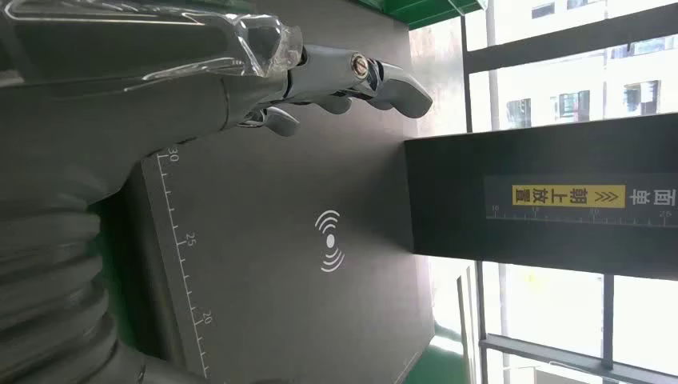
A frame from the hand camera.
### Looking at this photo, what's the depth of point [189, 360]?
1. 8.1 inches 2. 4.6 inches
1

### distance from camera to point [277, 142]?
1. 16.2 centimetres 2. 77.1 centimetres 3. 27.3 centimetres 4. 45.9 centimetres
3

